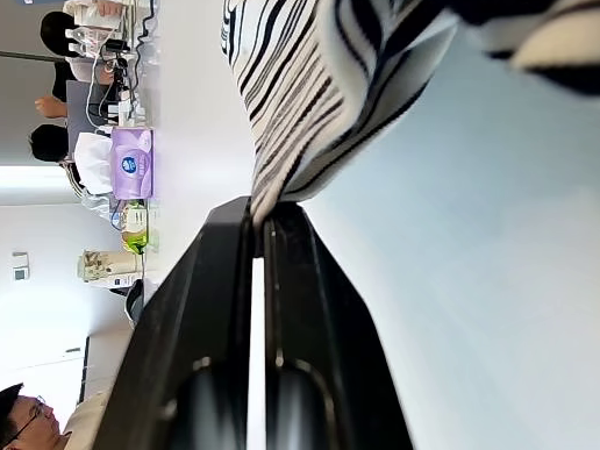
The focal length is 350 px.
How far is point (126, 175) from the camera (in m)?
0.65
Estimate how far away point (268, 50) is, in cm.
14.1
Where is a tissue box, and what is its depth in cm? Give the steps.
Location: (131, 154)
Edges: (131, 128), (131, 199)
Size in pixels = 199 - 128 = 71 px
Actual size ~ 13.0 cm
Depth = focal length * actual size / size in pixels = 350 * 13.0 / 71 = 64.1 cm
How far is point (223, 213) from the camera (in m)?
0.08
